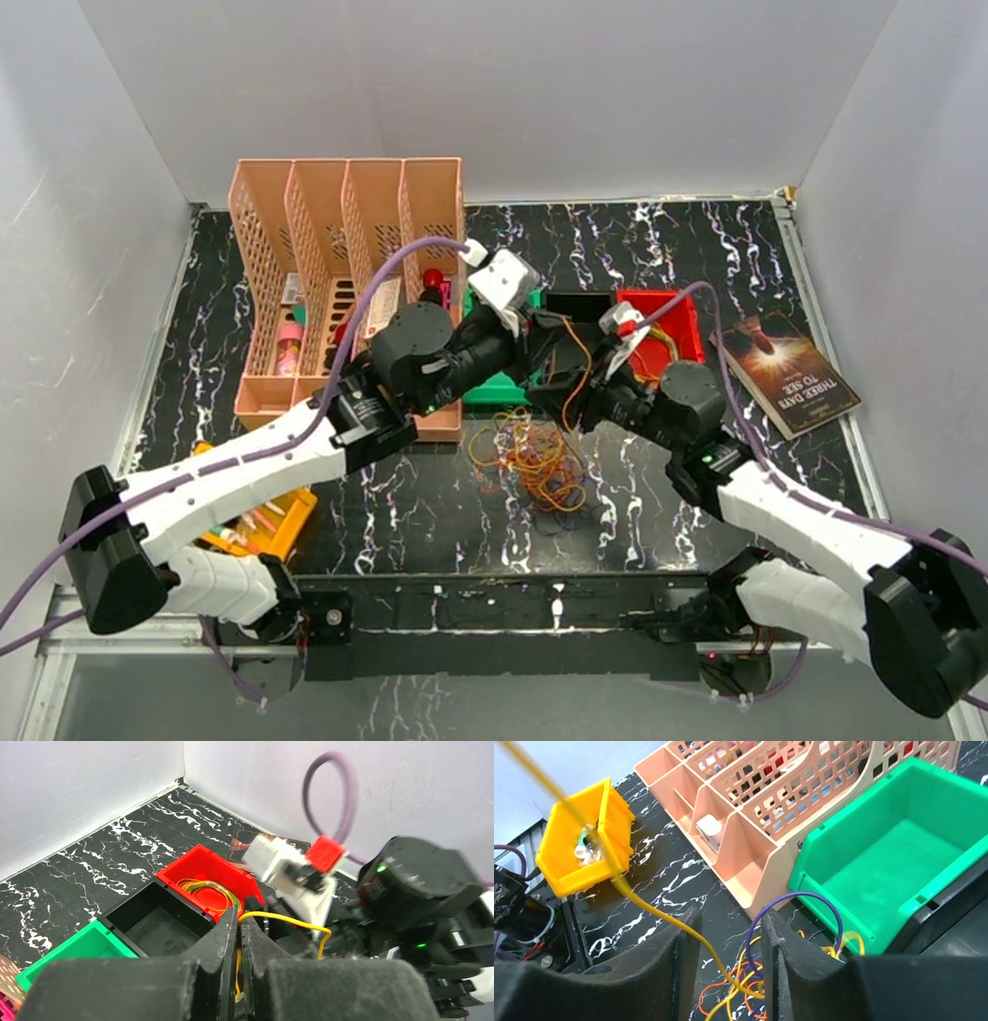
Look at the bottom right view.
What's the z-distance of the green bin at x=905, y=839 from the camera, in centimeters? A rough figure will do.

35 centimeters, roughly.

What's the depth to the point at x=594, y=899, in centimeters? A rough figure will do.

Looks like 49 centimeters.

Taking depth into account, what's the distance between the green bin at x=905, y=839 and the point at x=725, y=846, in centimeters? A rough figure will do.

That's roughly 21 centimeters.

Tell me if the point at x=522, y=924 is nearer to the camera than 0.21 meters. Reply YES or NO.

NO.

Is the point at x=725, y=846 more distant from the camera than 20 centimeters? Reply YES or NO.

YES.

